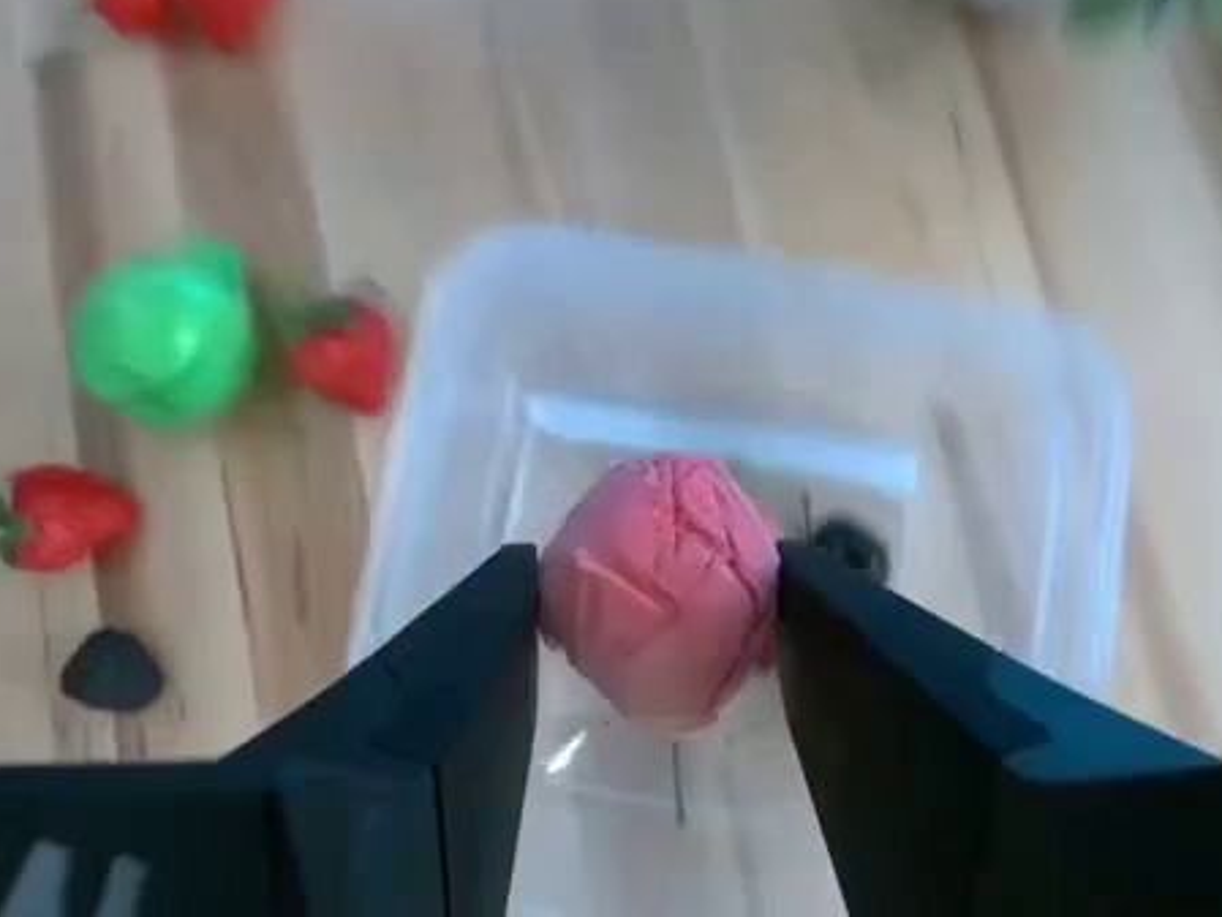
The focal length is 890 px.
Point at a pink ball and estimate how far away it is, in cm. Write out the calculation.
Pixel: (659, 559)
Edges: (581, 503), (755, 667)
Size in the image = sqrt((755 - 581)**2 + (667 - 503)**2) = 239 px
Physical size ~ 2.8 cm
Depth = focal length * physical size / size in the image = 890 * 2.8 / 239 = 10.4 cm
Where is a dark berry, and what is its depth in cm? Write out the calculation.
Pixel: (110, 676)
Edges: (74, 653), (159, 696)
Size in the image = sqrt((159 - 74)**2 + (696 - 653)**2) = 95 px
Physical size ~ 2.6 cm
Depth = focal length * physical size / size in the image = 890 * 2.6 / 95 = 24.4 cm
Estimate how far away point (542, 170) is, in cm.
28.3
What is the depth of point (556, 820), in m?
0.26
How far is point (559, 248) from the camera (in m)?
0.28
